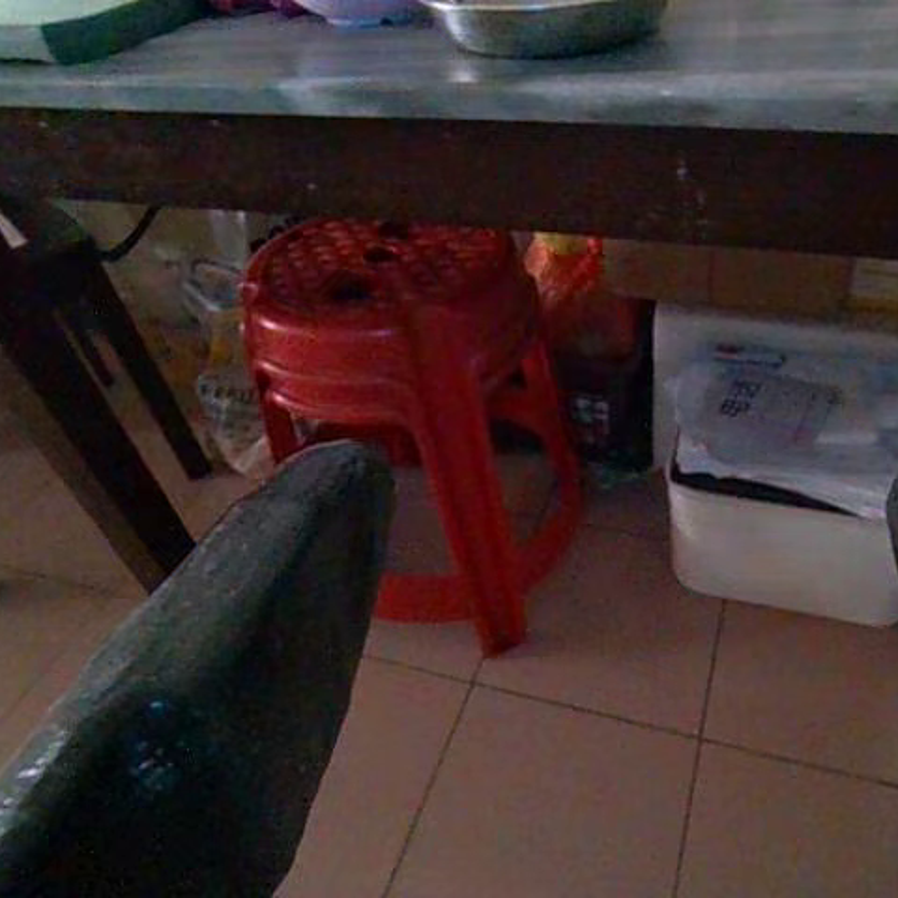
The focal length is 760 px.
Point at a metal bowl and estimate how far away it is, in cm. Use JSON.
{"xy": [526, 28], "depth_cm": 39.2}
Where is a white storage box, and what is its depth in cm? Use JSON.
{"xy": [747, 550], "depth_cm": 90.2}
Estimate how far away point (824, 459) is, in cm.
81.3
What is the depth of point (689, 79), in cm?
36.3
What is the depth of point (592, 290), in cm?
104.3
